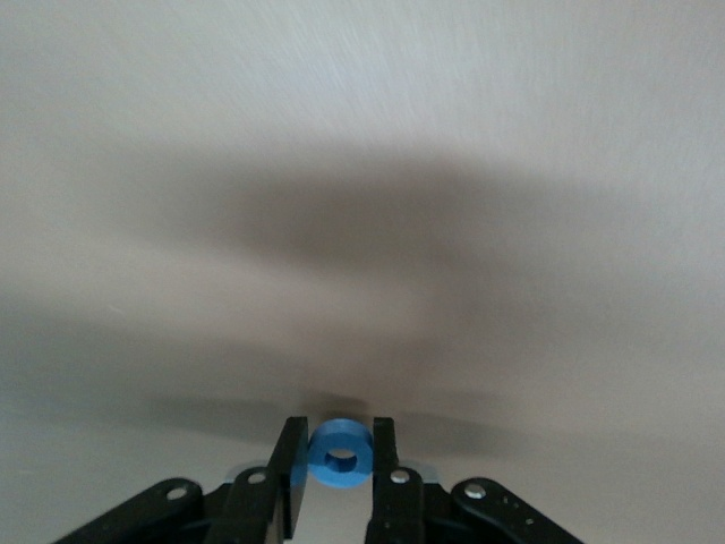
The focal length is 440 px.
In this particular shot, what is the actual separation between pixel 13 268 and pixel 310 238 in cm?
10.5

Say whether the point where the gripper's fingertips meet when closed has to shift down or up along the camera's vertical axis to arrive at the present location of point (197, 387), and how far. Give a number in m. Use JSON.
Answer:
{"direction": "up", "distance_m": 0.021}

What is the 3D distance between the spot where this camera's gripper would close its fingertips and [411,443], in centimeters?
3.0

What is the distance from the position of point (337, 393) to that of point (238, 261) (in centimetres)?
6.1

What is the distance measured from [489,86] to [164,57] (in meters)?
0.097

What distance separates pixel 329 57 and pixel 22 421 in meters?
0.180

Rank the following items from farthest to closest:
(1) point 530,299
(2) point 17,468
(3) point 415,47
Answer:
(2) point 17,468 > (1) point 530,299 > (3) point 415,47

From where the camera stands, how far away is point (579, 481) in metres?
0.177

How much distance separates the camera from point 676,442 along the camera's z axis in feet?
0.559

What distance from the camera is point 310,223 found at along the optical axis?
145mm

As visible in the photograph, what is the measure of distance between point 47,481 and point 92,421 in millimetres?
39

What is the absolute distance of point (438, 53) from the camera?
12.8 centimetres

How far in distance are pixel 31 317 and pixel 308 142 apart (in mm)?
120

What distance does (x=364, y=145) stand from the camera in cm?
13.7

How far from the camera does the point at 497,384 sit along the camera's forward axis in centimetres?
16.3

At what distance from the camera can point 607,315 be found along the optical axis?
154mm

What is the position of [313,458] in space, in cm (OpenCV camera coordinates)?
(-1.9, 6.4, 15.4)

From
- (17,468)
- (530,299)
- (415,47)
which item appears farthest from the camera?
(17,468)

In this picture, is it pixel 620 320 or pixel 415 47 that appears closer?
pixel 415 47

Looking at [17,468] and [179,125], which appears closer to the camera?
[179,125]

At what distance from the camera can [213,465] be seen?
0.178 metres

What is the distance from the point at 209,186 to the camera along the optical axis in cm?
14.1

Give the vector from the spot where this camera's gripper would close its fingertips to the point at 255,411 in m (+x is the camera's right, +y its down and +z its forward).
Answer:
(-0.032, -0.010, 0.005)

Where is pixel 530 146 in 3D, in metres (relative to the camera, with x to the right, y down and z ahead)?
(0.051, -0.040, 0.136)

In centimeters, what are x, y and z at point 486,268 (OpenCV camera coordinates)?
(4.1, -0.3, 14.9)

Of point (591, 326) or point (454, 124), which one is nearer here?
point (454, 124)

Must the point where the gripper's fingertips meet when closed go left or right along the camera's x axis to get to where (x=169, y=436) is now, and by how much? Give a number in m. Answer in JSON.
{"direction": "left", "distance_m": 0.068}
